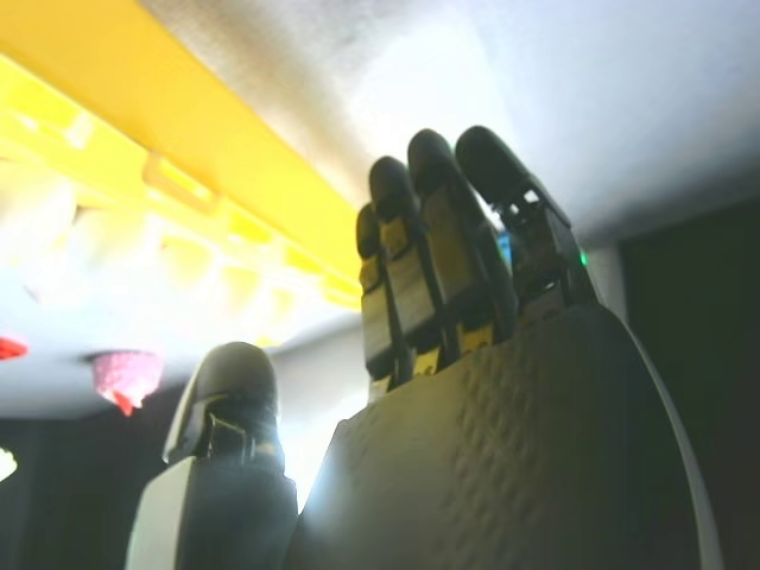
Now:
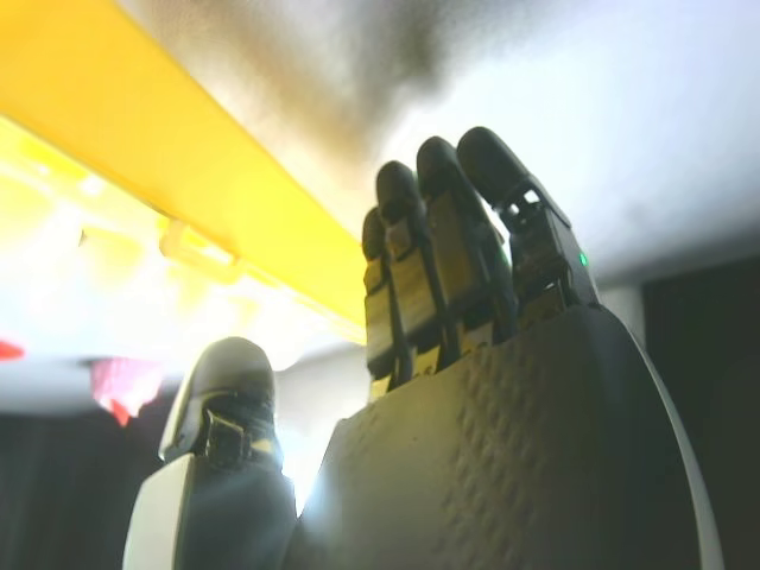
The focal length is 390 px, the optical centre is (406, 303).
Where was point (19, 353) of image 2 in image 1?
[21, 350]
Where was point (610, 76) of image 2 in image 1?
[553, 27]
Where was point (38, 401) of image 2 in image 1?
[43, 404]
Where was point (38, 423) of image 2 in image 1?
[45, 428]
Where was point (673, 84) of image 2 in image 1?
[614, 32]
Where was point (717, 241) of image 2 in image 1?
[684, 193]
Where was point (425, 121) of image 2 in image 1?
[386, 82]
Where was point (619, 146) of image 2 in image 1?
[572, 98]
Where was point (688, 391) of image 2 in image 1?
[667, 341]
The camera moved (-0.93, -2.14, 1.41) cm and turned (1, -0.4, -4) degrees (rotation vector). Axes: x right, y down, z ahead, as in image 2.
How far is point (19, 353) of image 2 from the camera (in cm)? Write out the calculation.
Match in image 1: (21, 350)
Lens distortion: too large to triangulate
Depth by eye ~ 37.4 cm
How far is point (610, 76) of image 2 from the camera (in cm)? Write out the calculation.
Match in image 1: (553, 27)
Lens distortion: small
Without the rotation = (553, 27) rotated by (-1, 0.4, 4) degrees = (573, 47)
Disparity in x = 573 - 610 = -37 px
Pixels from centre = 573 - 406 = 167 px
Depth = (focal length * move right - pixels from centre * move ahead) / disparity = (390 * (-0.93) - 167 * 1.41) / (-37) = (-362.7 - 235.47) / (-37) = -598.17 / (-37) = 16.2 cm
